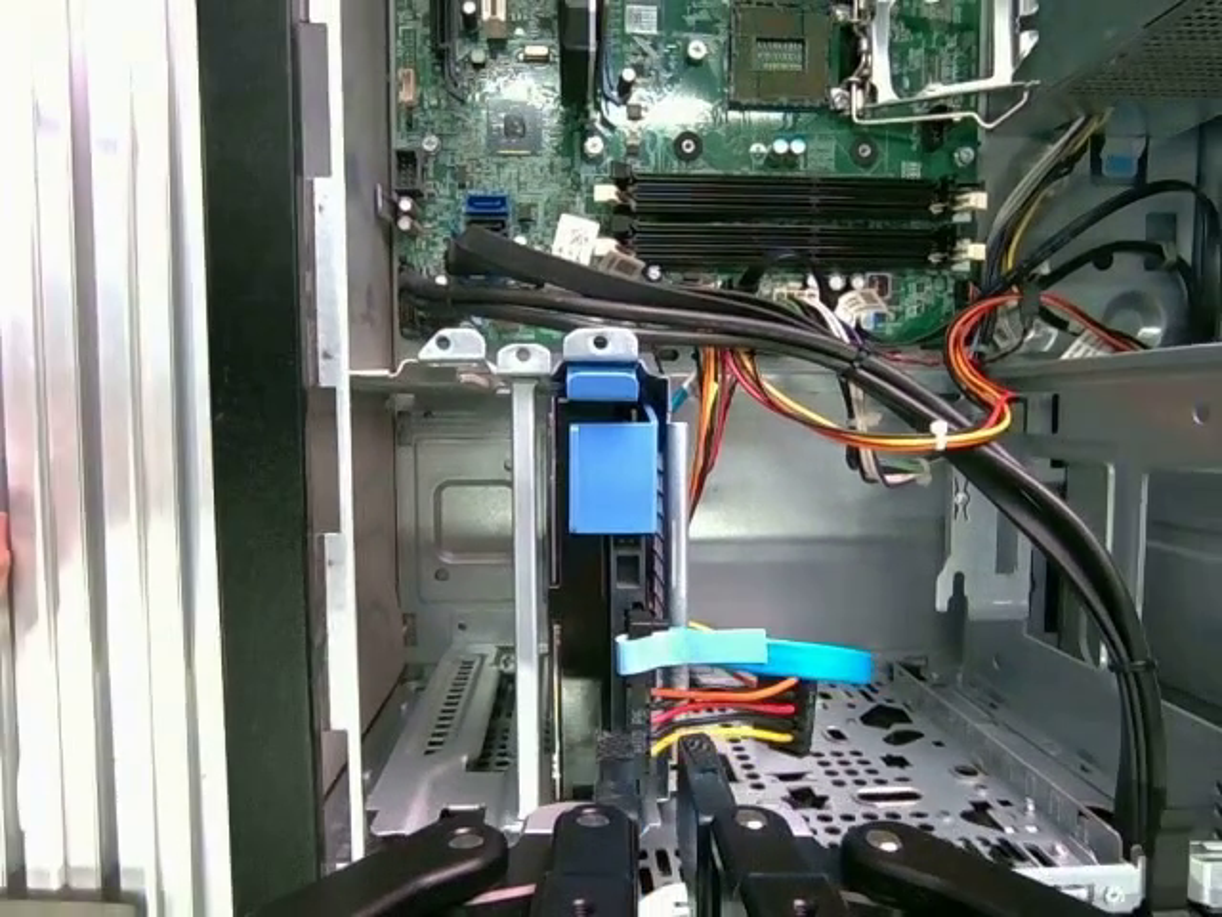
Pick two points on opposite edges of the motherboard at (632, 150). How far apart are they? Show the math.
Real size ≈ 24.3 cm
Endpoints: (394, 130), (972, 180)
Apparent size = sqrt((972 - 394)^2 + (180 - 130)^2) = 580 px
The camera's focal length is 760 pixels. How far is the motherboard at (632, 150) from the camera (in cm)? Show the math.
Distance = focal length * real size / apparent size = 760 * 24.3 / 580 = 31.8 cm
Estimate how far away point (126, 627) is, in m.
0.332
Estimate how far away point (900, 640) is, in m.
0.351
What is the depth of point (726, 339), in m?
0.254
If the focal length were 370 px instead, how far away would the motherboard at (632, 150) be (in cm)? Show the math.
Distance = focal length * real size / apparent size = 370 * 24.3 / 580 = 15.5 cm
